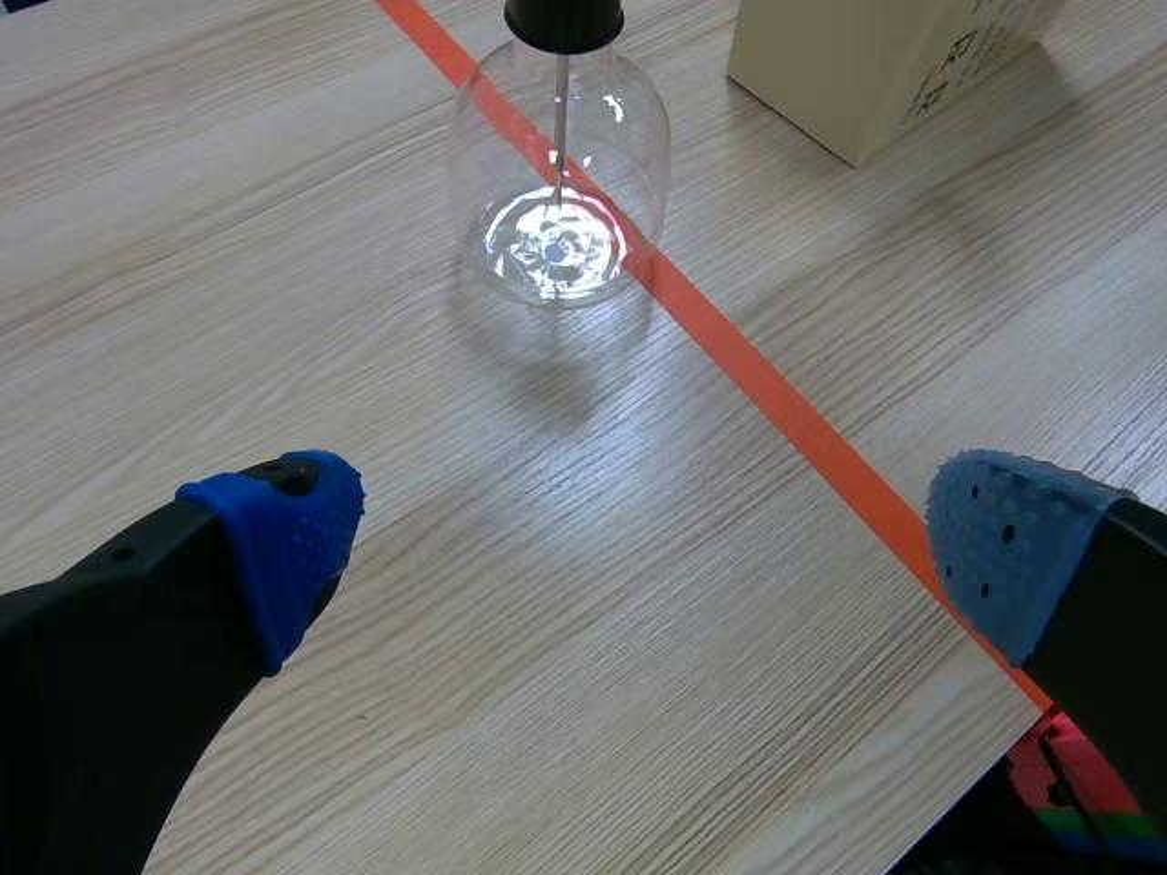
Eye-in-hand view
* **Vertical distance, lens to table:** 27.1 cm
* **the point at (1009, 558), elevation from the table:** 18.5 cm
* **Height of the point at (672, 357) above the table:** 0.0 cm
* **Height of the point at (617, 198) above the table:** 5.9 cm
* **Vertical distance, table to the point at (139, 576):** 20.1 cm
